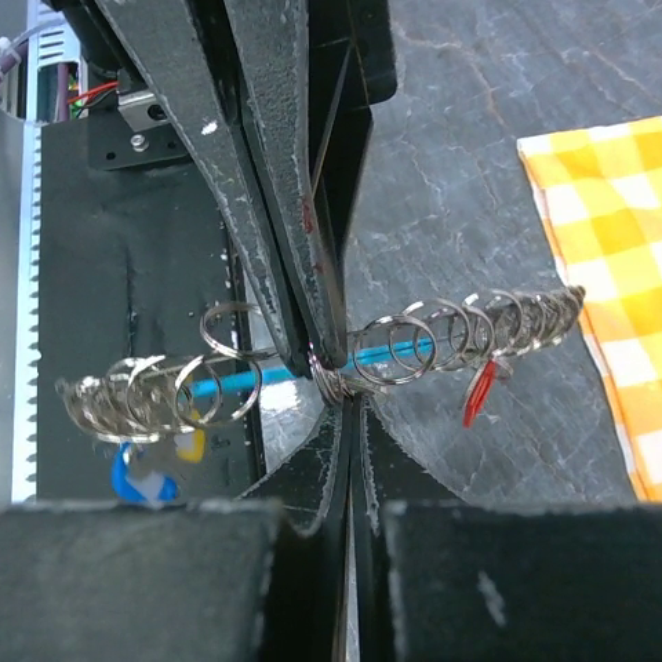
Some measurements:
Query: Which of the image's two halves, right or left, should you print if you want the red tag at (480, 389) in the print?
Result: right
Query: Would moving the red tag at (480, 389) a bit to the right, as the camera sees it, bring it sideways closer to the cyan-blue clip at (156, 490)?
Result: no
Query: If this image were split down the middle into two tiles, which tile would lack the cyan-blue clip at (156, 490), left or right?
Result: right
